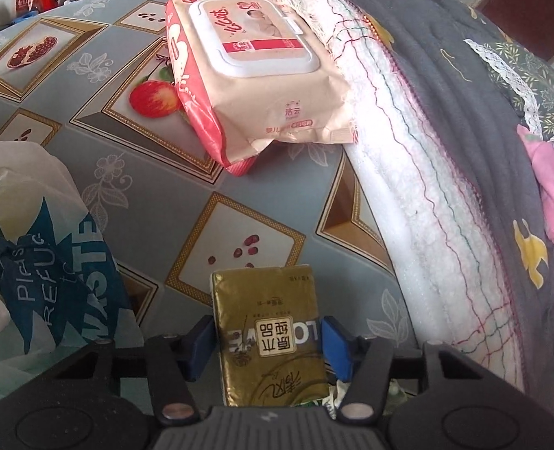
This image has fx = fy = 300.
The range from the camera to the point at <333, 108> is 19.0 cm.
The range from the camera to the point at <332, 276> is 18.0 cm.
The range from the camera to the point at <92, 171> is 17.3 cm.
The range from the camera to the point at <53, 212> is 11.5 cm.
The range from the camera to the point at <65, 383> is 5.4 cm.
